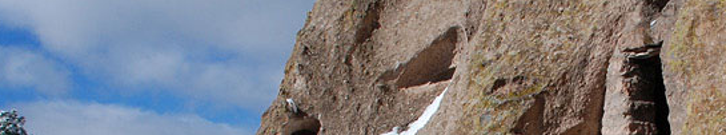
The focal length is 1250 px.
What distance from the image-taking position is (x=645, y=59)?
1085 centimetres

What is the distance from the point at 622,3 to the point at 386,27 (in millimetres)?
5197

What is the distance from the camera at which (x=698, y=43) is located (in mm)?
9746

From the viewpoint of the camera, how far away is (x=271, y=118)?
1641 centimetres

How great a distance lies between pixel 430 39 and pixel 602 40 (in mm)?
4157

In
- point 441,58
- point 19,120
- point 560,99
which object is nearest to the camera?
point 560,99

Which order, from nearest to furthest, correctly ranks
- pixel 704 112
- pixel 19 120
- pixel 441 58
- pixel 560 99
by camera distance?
1. pixel 704 112
2. pixel 560 99
3. pixel 441 58
4. pixel 19 120

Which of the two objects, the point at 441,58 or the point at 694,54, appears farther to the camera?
the point at 441,58

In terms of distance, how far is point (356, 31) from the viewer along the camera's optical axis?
1582cm

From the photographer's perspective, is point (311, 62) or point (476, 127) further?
point (311, 62)

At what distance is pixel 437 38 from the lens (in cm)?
1484

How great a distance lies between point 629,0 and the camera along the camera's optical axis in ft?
35.7

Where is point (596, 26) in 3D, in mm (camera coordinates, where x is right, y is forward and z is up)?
(2088, 11055, 373)

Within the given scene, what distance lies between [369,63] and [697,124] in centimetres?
686

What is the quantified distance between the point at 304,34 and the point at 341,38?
2.73ft

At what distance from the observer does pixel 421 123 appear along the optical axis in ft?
48.0

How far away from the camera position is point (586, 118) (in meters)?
11.0

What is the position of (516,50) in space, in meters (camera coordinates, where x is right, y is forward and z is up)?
(1.43, 11.59, 0.16)

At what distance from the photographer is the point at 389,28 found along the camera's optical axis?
15.7 m

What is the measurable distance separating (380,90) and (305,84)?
1.15m

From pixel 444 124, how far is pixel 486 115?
61.0 inches

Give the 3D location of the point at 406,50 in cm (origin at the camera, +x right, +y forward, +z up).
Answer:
(54, 1528, 21)

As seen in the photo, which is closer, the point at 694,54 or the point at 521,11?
the point at 694,54
